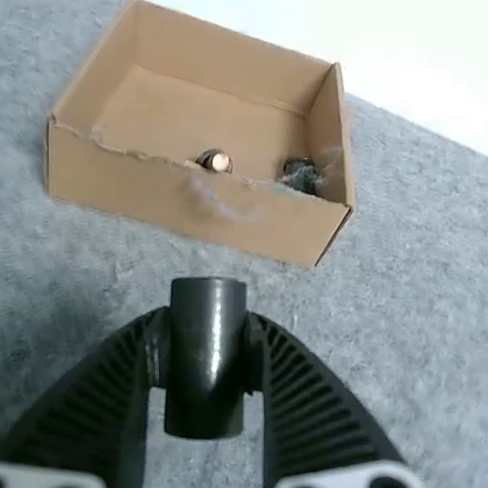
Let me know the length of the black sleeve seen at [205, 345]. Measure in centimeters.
around 3.7 centimeters
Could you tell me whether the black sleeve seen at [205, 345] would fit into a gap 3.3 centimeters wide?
yes
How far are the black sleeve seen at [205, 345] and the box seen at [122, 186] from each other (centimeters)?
around 14.3 centimeters
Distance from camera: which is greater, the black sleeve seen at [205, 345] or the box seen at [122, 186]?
the box
